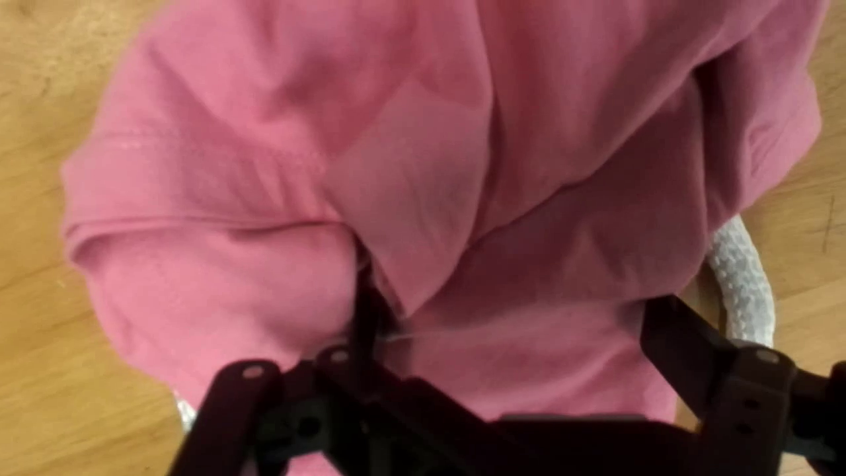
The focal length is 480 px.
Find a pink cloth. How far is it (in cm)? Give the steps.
Location: (533, 141)
Opposite edges: (67, 209), (741, 209)
Apparent span = 741 - 67 = 674 px
Actual span ~ 16.2 cm
Depth = focal length * actual span / apparent span = 480 * 16.2 / 674 = 11.5 cm
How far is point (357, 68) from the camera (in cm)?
11.2
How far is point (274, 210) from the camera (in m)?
0.116
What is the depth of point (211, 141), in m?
0.108
